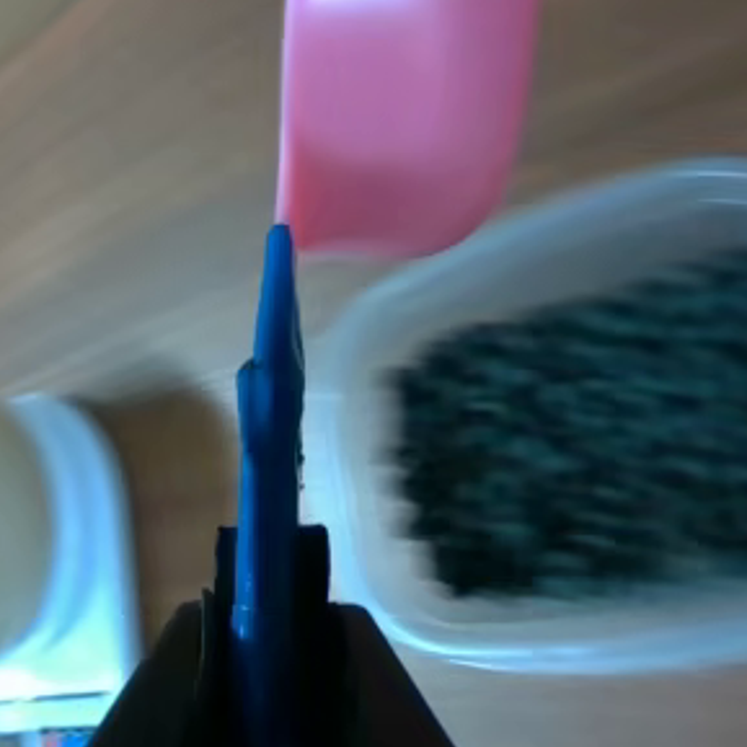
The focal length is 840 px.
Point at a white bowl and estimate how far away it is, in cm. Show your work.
Position in the image: (673, 213)
Endpoints: (561, 199), (710, 662)
Span in pixels = sqrt((710 - 561)^2 + (662 - 199)^2) = 486 px
True span ≈ 12.7 cm
Distance from the camera = focal length * true span / span in pixels = 840 * 12.7 / 486 = 22.0 cm
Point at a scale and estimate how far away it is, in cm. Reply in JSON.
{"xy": [29, 704], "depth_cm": 43.0}
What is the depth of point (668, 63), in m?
0.289
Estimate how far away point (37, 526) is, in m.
0.388
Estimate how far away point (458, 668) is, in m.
0.306
